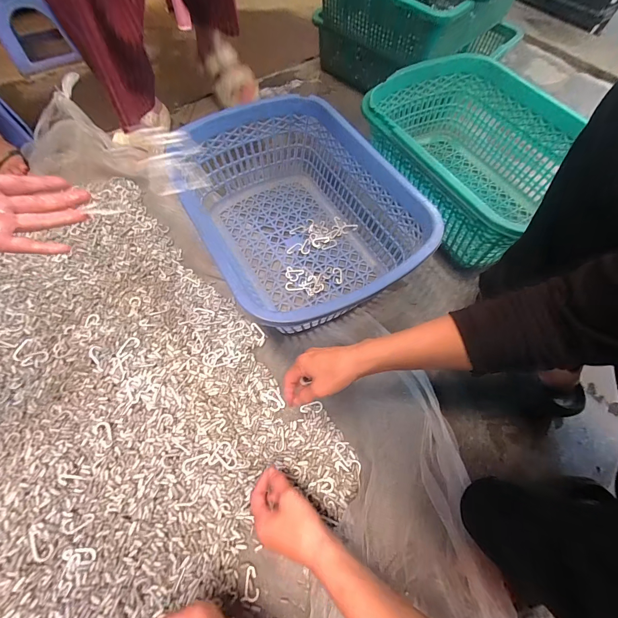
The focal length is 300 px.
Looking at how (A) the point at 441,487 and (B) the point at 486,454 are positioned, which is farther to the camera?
(B) the point at 486,454

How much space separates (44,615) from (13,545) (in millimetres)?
85

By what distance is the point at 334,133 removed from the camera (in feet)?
1.925

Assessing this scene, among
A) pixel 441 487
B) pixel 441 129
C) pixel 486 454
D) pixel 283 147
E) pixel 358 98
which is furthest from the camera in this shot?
pixel 358 98

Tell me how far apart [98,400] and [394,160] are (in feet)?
2.155

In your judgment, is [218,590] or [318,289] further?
[318,289]

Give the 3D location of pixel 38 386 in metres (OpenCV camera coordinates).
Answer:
(-0.411, 0.118, 0.463)

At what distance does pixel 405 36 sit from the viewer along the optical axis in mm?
741

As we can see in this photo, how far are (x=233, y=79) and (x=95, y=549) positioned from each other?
2.990ft

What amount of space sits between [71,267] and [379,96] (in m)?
0.691

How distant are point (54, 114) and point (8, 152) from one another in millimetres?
139

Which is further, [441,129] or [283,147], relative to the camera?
[441,129]

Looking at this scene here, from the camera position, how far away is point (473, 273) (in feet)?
2.004

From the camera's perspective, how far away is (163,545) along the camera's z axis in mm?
376

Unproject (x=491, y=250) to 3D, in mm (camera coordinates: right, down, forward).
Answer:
(319, -102, 534)

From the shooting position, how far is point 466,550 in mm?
375

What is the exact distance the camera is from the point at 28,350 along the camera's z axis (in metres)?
0.494

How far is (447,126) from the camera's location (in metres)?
0.753

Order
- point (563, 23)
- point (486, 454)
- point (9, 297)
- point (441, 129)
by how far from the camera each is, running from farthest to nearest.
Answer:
point (563, 23) > point (441, 129) > point (9, 297) > point (486, 454)

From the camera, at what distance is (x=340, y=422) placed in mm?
483

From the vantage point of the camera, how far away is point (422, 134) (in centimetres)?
75.7

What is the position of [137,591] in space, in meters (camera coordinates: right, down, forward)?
(-0.200, 0.330, 0.355)

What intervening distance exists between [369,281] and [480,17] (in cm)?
65.2
